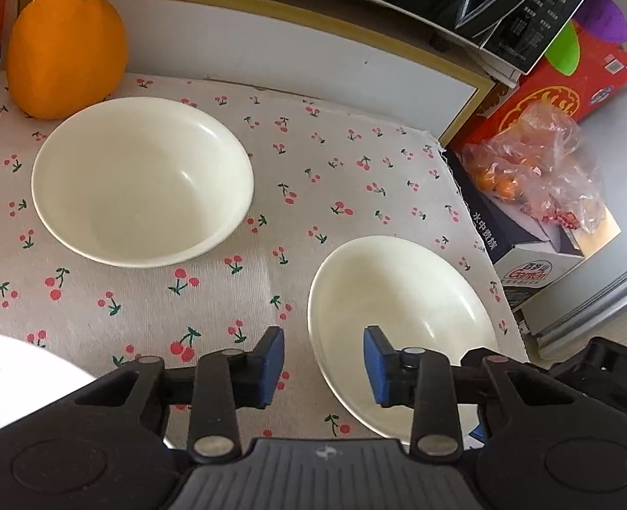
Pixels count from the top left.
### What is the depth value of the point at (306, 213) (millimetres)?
The camera is 250 millimetres from the point at (306, 213).

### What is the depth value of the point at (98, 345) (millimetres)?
The camera is 153 millimetres from the point at (98, 345).

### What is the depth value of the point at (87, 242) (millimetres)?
The camera is 169 millimetres from the point at (87, 242).

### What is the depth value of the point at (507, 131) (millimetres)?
The camera is 518 millimetres from the point at (507, 131).

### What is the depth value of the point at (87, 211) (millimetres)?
The camera is 181 millimetres from the point at (87, 211).

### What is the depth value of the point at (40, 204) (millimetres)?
The camera is 134 millimetres from the point at (40, 204).

